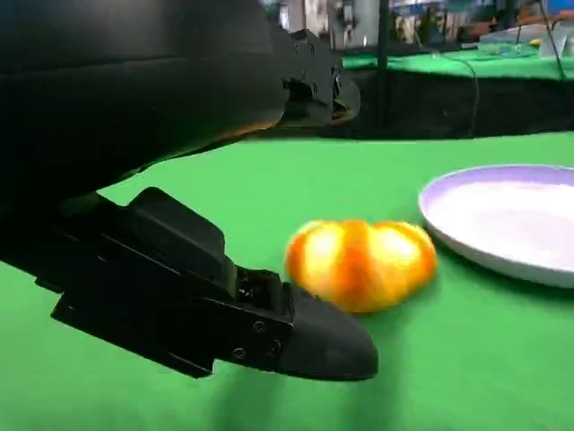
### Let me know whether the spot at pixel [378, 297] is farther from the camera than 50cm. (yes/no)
no

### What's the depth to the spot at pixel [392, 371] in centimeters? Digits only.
18.1

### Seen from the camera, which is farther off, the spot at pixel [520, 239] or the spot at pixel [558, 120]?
spot at pixel [558, 120]

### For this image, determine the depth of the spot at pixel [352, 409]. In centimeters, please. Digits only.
16.4

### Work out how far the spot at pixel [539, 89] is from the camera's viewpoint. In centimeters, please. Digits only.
87.5

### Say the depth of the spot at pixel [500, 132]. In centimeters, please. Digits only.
94.2

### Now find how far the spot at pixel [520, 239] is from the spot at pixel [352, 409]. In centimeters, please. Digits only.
20.6

